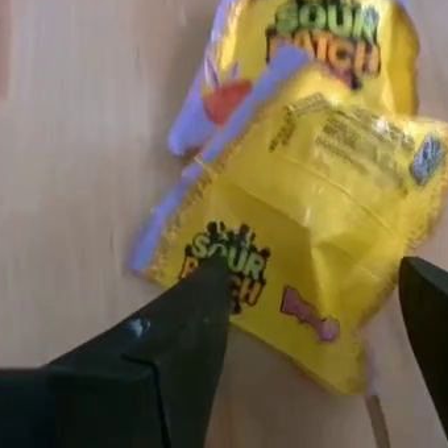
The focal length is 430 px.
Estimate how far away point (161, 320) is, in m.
0.071
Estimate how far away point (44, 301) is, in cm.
11.0
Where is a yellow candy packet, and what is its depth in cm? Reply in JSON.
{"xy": [311, 193], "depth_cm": 10.4}
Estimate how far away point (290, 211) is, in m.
0.104
